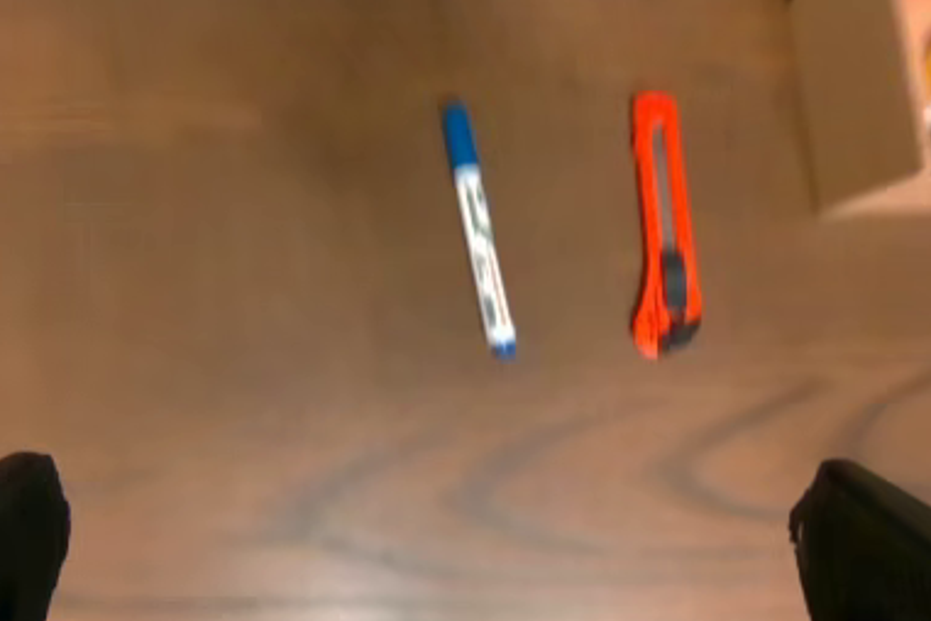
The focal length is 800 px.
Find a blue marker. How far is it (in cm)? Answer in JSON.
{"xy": [458, 130], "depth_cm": 44.3}
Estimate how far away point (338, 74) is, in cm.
46.2
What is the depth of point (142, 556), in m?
0.41
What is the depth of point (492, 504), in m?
0.42
